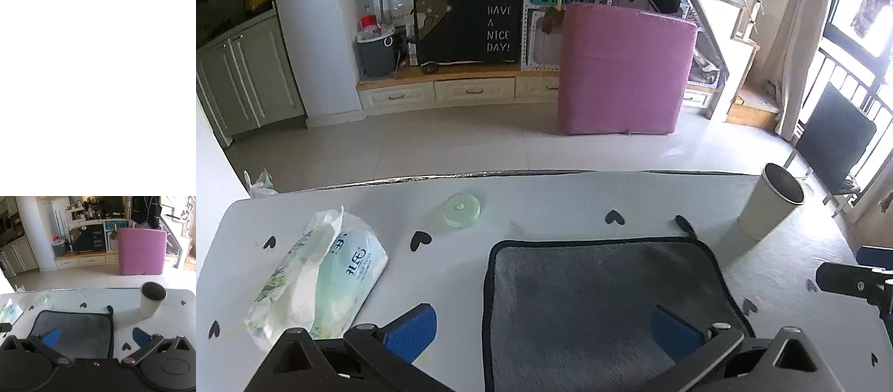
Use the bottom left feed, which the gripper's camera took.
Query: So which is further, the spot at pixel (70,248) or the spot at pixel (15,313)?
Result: the spot at pixel (70,248)
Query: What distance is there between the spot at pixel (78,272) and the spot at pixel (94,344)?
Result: 1.78 m
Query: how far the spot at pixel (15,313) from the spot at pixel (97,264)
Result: 1.76 m
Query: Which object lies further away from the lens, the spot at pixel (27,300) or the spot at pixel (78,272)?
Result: the spot at pixel (78,272)
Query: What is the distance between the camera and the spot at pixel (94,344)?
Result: 0.30 m
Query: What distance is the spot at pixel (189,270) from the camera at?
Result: 1.74 m
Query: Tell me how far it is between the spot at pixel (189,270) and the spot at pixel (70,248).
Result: 2.49 m
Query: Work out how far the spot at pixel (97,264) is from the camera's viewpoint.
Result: 2.01 m
